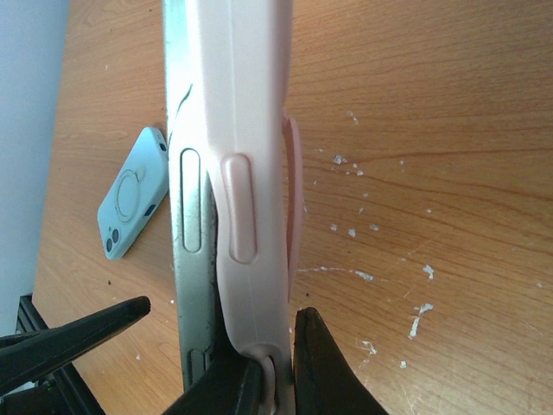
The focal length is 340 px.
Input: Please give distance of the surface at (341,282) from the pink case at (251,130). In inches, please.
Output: About 6.4 in, straight-line.
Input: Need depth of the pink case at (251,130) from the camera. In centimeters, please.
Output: The camera is 4.7 cm from the pink case at (251,130).
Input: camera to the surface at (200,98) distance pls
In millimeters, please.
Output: About 46 mm from the camera.
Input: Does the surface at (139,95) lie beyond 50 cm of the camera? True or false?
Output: False.
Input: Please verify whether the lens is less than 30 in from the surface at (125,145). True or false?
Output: True.
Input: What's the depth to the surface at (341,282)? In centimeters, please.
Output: Somewhere near 19.4 cm.
